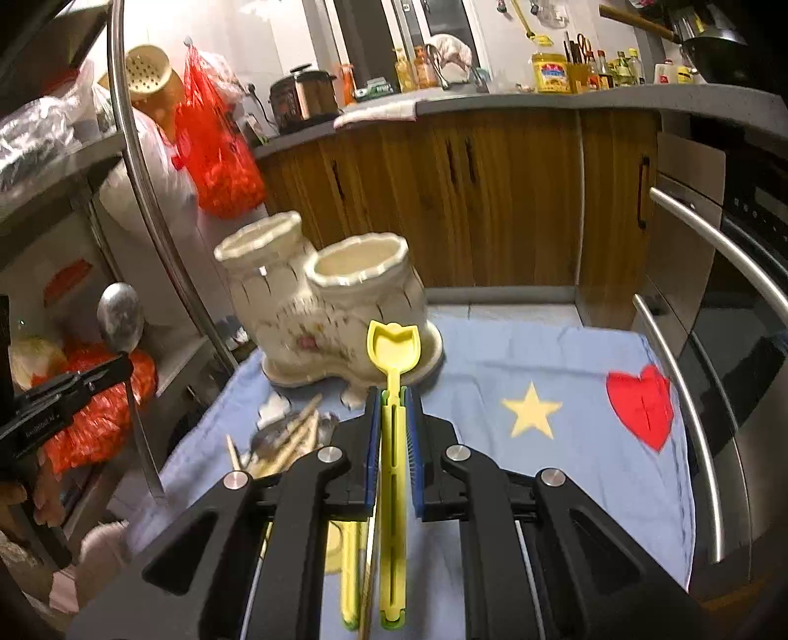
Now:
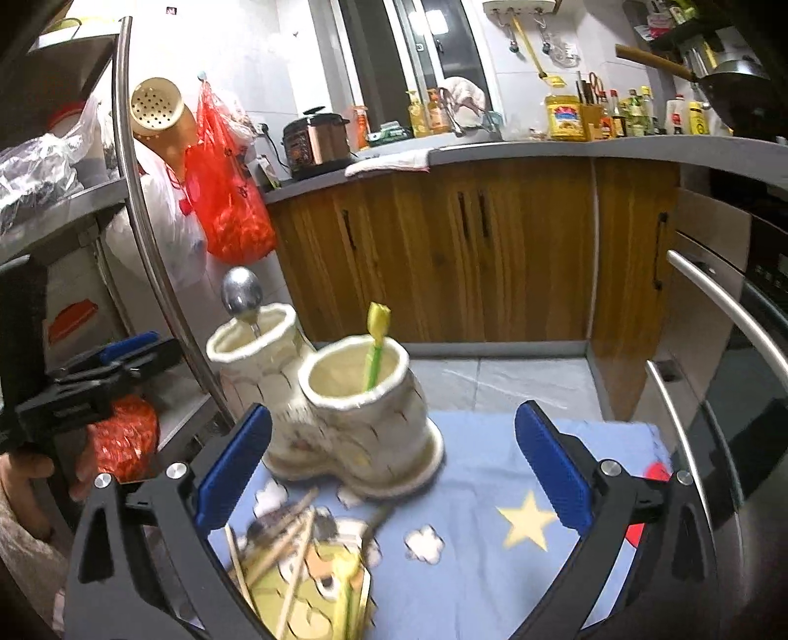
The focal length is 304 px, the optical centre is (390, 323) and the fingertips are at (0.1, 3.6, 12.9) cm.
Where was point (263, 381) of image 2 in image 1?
[271, 275]
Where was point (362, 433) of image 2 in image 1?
[367, 312]
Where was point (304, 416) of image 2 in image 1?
[309, 306]
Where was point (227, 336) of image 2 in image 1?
[235, 238]
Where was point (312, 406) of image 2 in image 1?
[319, 290]
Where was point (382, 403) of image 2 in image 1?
[386, 279]
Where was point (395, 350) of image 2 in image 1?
[396, 241]
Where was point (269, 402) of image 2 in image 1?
[276, 295]
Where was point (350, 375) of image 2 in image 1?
[354, 260]
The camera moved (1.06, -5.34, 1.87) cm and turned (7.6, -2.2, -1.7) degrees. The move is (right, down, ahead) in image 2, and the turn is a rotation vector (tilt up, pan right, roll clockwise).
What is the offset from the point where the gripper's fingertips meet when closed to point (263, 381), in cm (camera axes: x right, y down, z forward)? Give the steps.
Same point in image 1: (271, 275)
Lens distortion: too large to triangulate
Estimated depth ≈ 20.5 cm
Right of the camera ≈ -9.2 cm
Down from the camera ≈ 4.2 cm
Offset = (right, down, depth) − fingertips = (-9.2, 4.2, 20.5) − (0.1, 3.6, 12.9) = (-9.3, 0.6, 7.6) cm
Would closing now pinch that exact spot? no
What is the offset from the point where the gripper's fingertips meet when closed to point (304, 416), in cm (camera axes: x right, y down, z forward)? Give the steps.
Same point in image 1: (309, 306)
Lens distortion: too large to triangulate
Estimated depth ≈ 21.1 cm
Right of the camera ≈ -6.4 cm
Down from the camera ≈ 6.9 cm
Offset = (right, down, depth) − fingertips = (-6.4, 6.9, 21.1) − (0.1, 3.6, 12.9) = (-6.5, 3.3, 8.2) cm
Would closing now pinch that exact spot? no
